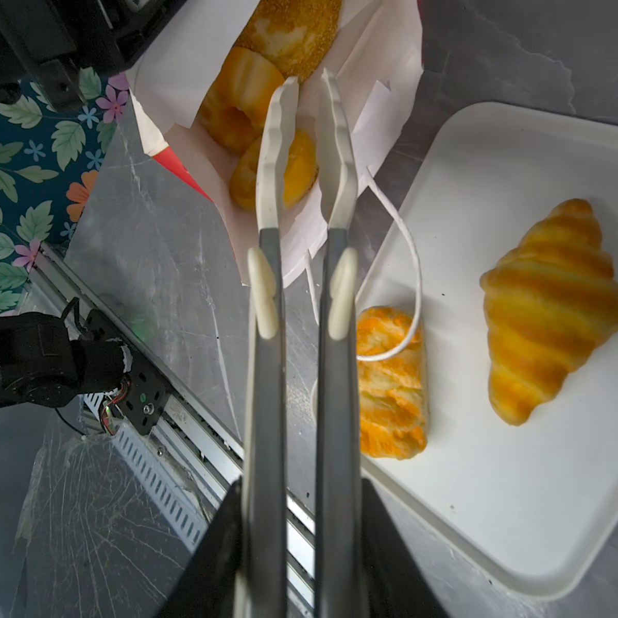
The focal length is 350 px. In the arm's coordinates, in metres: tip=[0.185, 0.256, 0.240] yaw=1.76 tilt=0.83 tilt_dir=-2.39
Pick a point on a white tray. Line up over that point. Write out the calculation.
White tray: pixel (525, 494)
Going straight down, the gripper lands at: (425, 419)
Gap right in the picture ≈ 0.060 m
Gap up in the picture ≈ -0.049 m
Picture right, in the arm's axes = (cos(yaw), sin(yaw)) = (cos(1.76), sin(1.76)) = (-0.188, 0.982)
Picture up, in the arm's axes = (-sin(yaw), cos(yaw)) = (-0.982, -0.188)
Move = gap right × picture right + gap up × picture up = 0.060 × (-0.188, 0.982) + (-0.049) × (-0.982, -0.188) = (0.037, 0.068) m
Target = tip + move = (0.185, 0.256) + (0.037, 0.068) = (0.222, 0.324) m
Distance to move = √(0.037² + 0.068²) = 0.077 m
Lined up to begin with (within 0.02 m)? 0.077 ≥ 0.02, so no
